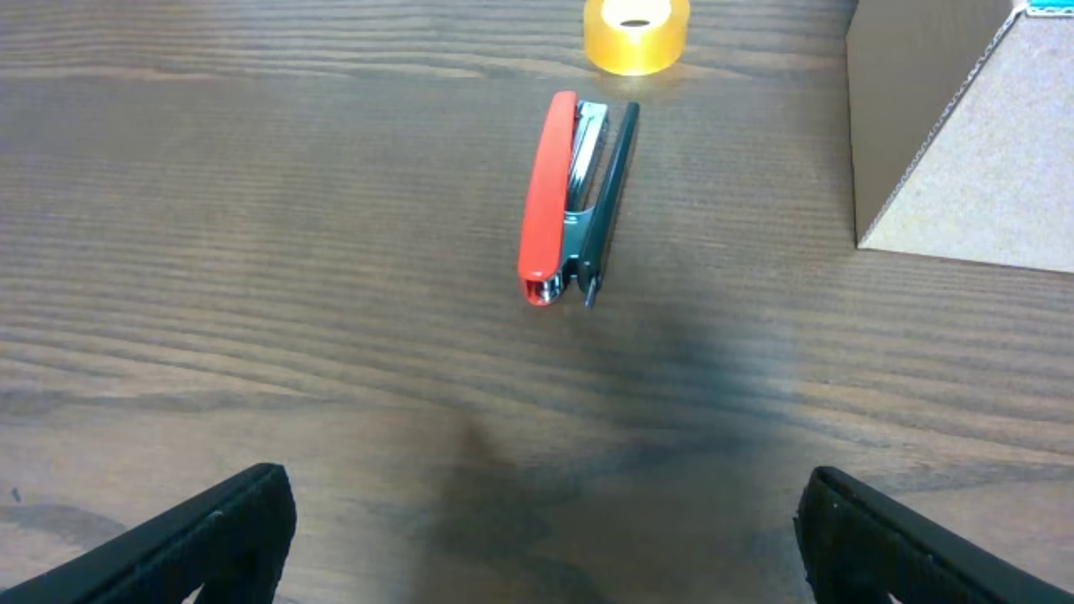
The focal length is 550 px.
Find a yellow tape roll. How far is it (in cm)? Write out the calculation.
Location: (635, 27)
Edges: (584, 37), (685, 37)
Size in the image = 685 − 584 = 101 px
Physical size ≈ 5.0 cm
Distance = focal length × physical size / size in the image = 550 × 5.0 / 101 = 27.2 cm
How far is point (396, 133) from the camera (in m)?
0.271
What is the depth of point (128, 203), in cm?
26.6
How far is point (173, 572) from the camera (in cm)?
6.8
